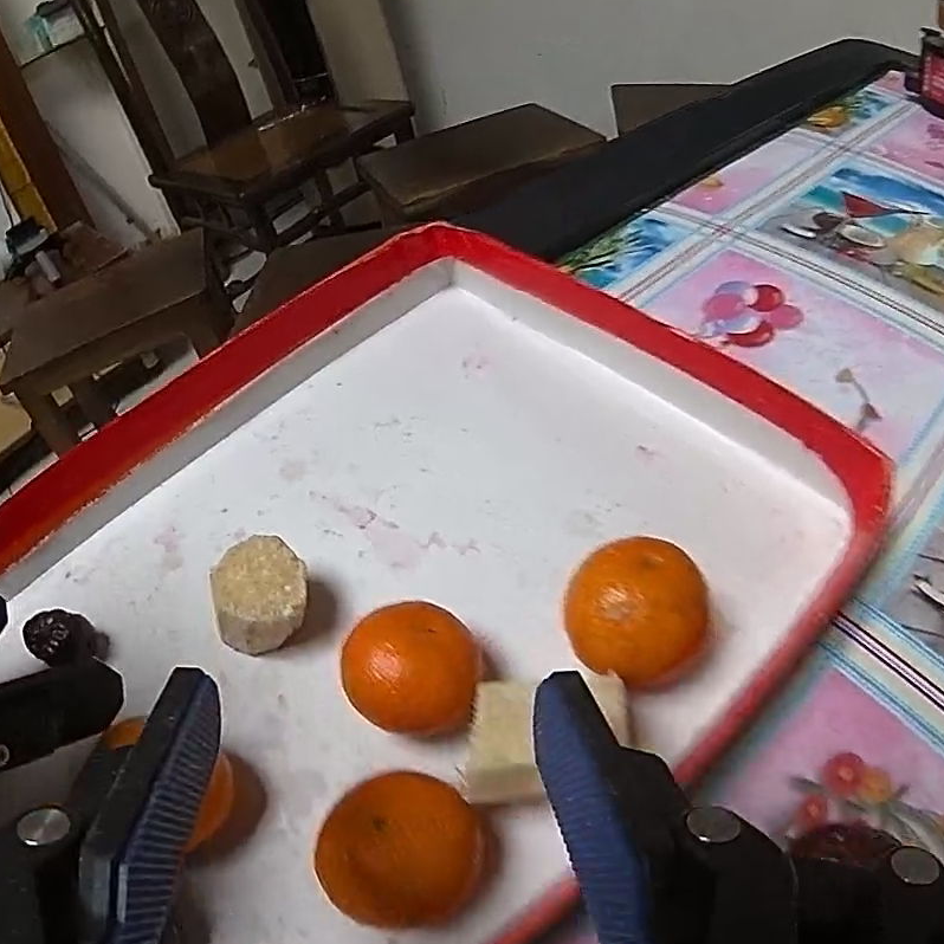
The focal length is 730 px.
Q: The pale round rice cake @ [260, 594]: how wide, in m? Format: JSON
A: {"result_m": 0.027}
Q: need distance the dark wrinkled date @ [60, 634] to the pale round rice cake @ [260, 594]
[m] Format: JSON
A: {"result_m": 0.070}
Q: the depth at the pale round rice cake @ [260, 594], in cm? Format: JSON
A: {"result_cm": 19.3}
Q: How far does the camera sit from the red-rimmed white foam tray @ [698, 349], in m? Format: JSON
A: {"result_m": 0.211}
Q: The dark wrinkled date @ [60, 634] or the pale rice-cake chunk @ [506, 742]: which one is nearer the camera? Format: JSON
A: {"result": "pale rice-cake chunk"}
